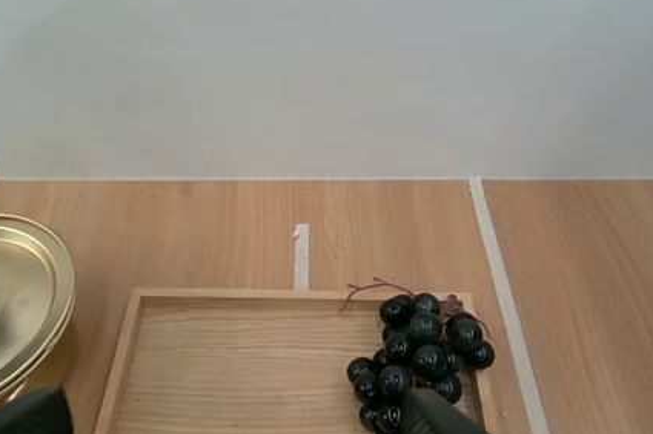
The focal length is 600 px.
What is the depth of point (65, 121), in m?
0.529
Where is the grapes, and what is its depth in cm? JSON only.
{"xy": [423, 355], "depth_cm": 37.3}
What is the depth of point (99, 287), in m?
0.495
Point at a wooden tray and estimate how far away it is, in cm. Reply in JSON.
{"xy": [240, 399], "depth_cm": 41.8}
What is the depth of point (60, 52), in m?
0.475
